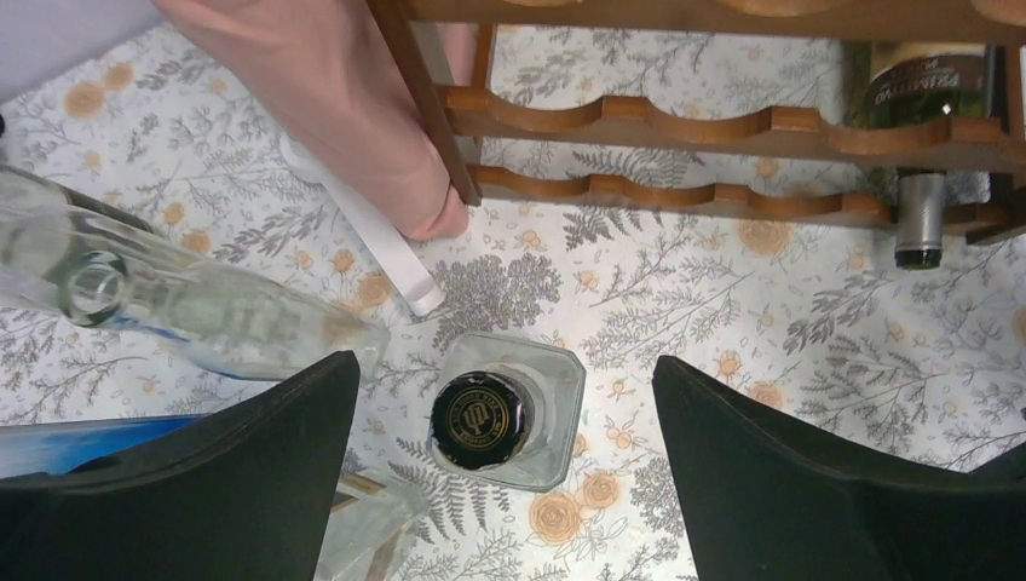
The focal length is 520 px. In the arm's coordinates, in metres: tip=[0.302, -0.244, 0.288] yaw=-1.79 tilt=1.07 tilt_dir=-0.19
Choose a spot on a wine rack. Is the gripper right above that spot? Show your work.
Wine rack: at (676, 127)
Going straight down, the gripper lands at: (511, 364)
Error right in the image ≈ 0.091 m
Error up in the image ≈ 0.151 m
Image right, in the arm's axes = (cos(yaw), sin(yaw)) = (cos(-1.79), sin(-1.79)) = (-0.217, -0.976)
Image up, in the arm's axes = (-sin(yaw), cos(yaw)) = (0.976, -0.217)
Move = error right * image right + error up * image up = 0.091 * (-0.217, -0.976) + 0.151 * (0.976, -0.217) = (0.128, -0.122) m
Target = tip + move = (0.302, -0.244) + (0.128, -0.122) = (0.430, -0.366) m
Length of the move = sqrt(0.128^2 + (-0.122)^2) = 0.177 m
Lined up (within 0.02 m)? 0.177 >= 0.02, so no
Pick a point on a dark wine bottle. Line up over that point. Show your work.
Dark wine bottle: at (922, 87)
Going straight down, the gripper lands at: (511, 364)
Error right in the image ≈ 0.282 m
Error up in the image ≈ 0.209 m
Image right, in the arm's axes = (cos(yaw), sin(yaw)) = (cos(-1.79), sin(-1.79)) = (-0.217, -0.976)
Image up, in the arm's axes = (-sin(yaw), cos(yaw)) = (0.976, -0.217)
Move = error right * image right + error up * image up = 0.282 * (-0.217, -0.976) + 0.209 * (0.976, -0.217) = (0.143, -0.321) m
Target = tip + move = (0.302, -0.244) + (0.143, -0.321) = (0.445, -0.565) m
Length of the move = sqrt(0.143^2 + (-0.321)^2) = 0.351 m
Lined up already (within 0.02 m)? 0.351 >= 0.02, so no
